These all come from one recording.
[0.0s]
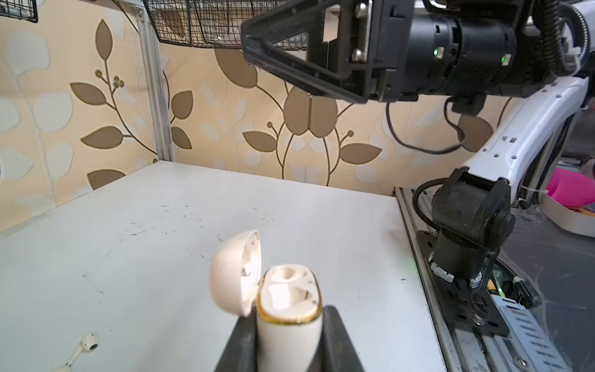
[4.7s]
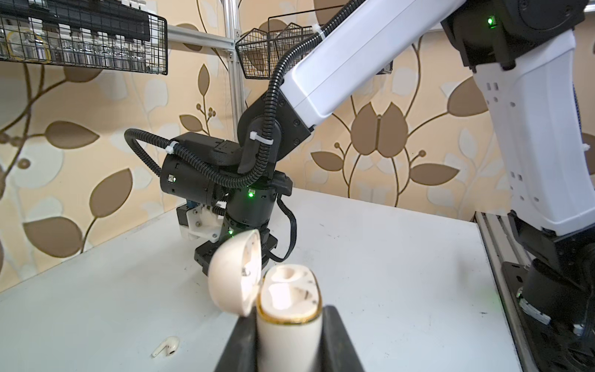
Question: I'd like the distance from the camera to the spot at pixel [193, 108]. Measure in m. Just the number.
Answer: 0.71

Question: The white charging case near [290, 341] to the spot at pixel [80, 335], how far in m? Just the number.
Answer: 0.41

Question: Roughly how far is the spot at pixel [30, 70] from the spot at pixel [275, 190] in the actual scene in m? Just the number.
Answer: 0.49

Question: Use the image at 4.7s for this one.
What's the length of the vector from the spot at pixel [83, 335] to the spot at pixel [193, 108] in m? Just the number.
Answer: 0.55

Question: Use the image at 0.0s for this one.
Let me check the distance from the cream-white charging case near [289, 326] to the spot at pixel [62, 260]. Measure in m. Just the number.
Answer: 0.48

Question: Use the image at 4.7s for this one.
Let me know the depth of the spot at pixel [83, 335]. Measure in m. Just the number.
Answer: 0.32

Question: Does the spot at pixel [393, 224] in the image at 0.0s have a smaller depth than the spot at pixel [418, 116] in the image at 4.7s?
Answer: Yes.

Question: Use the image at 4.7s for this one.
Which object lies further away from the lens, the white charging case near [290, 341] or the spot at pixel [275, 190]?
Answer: spot at pixel [275, 190]

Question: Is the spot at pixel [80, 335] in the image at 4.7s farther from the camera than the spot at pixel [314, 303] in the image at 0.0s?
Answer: Yes.

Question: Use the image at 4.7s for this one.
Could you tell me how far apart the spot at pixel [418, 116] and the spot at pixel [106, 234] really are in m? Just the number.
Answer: 0.79

